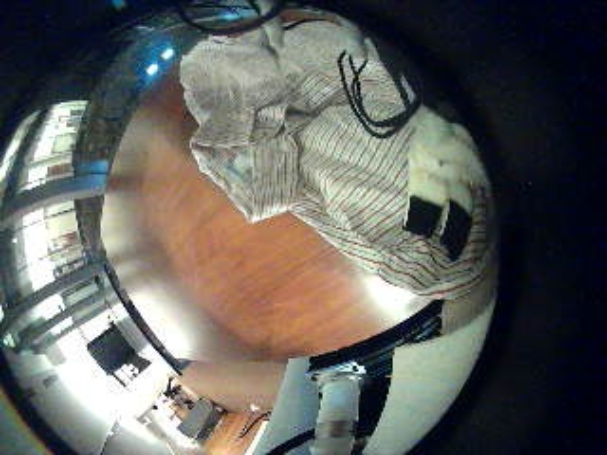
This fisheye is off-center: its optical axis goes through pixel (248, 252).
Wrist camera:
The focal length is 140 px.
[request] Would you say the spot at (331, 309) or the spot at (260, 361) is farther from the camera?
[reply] spot at (260, 361)
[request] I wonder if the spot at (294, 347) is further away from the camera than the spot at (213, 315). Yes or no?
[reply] No
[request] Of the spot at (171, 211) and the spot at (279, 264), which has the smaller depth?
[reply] spot at (279, 264)
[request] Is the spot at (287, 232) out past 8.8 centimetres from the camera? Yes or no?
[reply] Yes
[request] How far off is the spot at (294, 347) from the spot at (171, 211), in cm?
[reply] 28.8
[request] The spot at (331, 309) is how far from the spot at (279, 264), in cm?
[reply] 8.6
